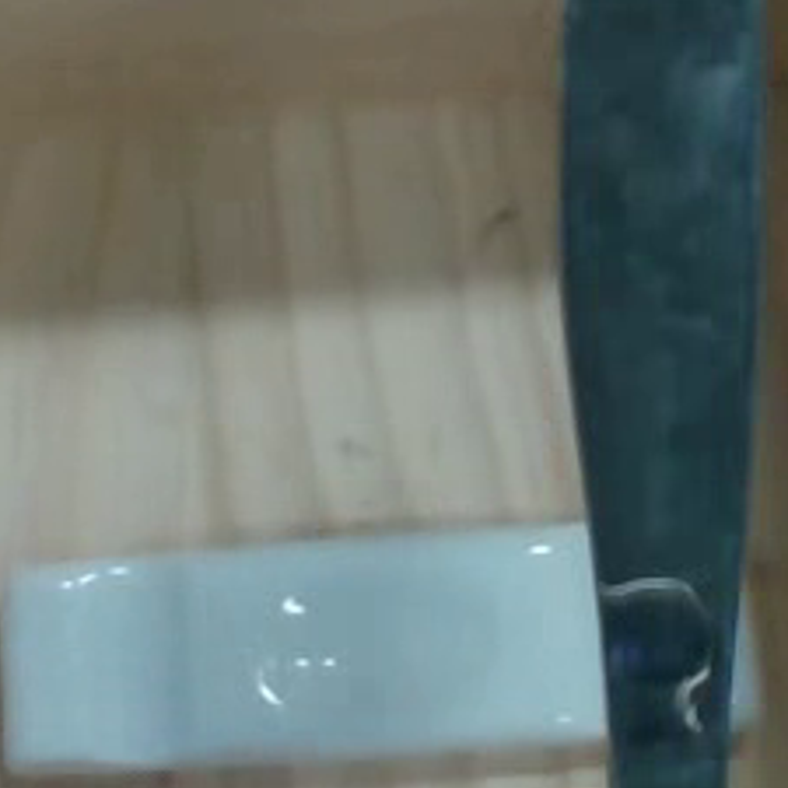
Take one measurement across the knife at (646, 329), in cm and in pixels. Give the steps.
Actual size ≈ 1.5 cm
Opposite edges: (565, 329), (758, 329)
Size in pixels = 758 - 565 = 193 px
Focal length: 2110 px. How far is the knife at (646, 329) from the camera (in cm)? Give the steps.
Depth = focal length × actual size / size in pixels = 2110 × 1.5 / 193 = 16.4 cm
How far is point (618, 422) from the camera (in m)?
0.172
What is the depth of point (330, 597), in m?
0.320
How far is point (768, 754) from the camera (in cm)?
32.3
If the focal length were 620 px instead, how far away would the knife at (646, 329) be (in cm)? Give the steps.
Depth = focal length × actual size / size in pixels = 620 × 1.5 / 193 = 4.8 cm
